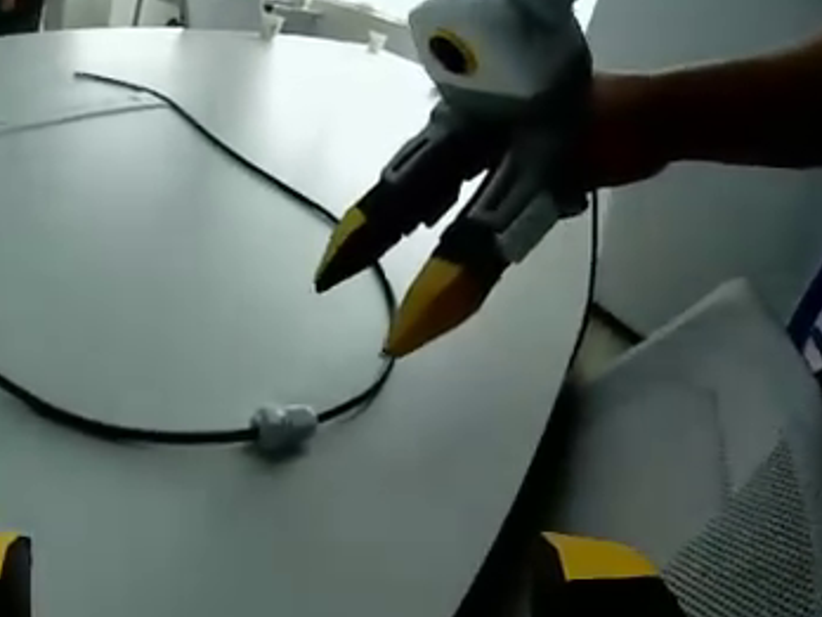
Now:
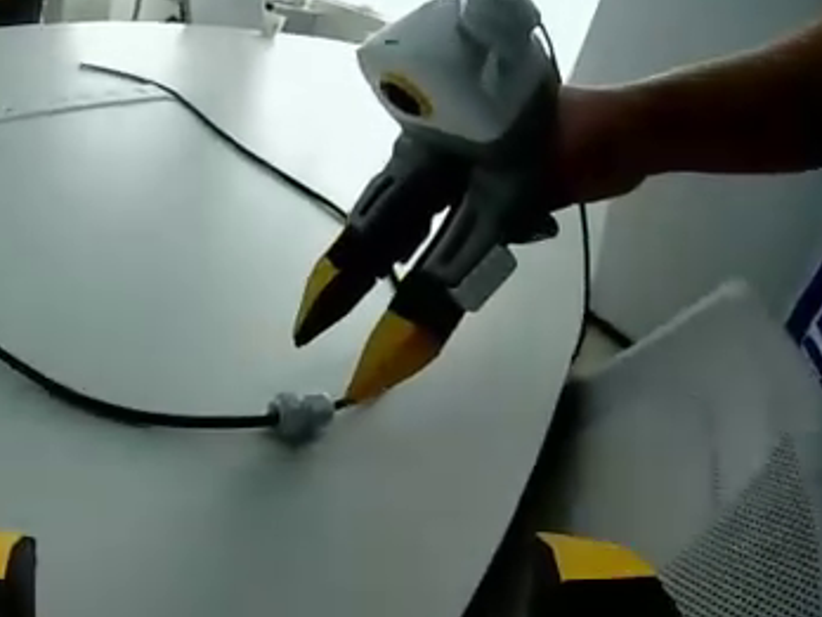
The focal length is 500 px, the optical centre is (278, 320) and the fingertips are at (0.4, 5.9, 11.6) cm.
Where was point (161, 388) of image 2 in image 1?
[144, 405]
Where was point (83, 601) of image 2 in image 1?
[77, 611]
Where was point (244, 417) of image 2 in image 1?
[226, 432]
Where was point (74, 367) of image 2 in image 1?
[57, 385]
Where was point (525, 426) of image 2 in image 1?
[523, 424]
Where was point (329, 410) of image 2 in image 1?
[311, 423]
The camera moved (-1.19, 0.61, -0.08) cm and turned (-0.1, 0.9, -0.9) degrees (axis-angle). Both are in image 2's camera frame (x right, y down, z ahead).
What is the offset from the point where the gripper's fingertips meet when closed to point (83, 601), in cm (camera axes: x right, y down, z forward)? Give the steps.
Match in image 1: (77, 611)
Lens distortion: too large to triangulate
Depth by eye ≈ 15.6 cm
Right of the camera ≈ -7.3 cm
Down from the camera ≈ 10.6 cm
Offset = (right, down, depth) − fingertips = (-7.3, 10.6, 15.6) − (0.4, 5.9, 11.6) = (-7.7, 4.7, 4.0) cm
Would closing now pinch that exact spot? no
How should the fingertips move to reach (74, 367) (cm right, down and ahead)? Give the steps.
Match in image 1: (57, 385)
Lens distortion: too large to triangulate
Depth by eye ≈ 24.2 cm
Right of the camera ≈ -10.5 cm
Down from the camera ≈ 2.4 cm
Offset = (right, down, depth) − fingertips = (-10.5, 2.4, 24.2) − (0.4, 5.9, 11.6) = (-10.9, -3.5, 12.6) cm
Would closing now pinch that exact spot? no
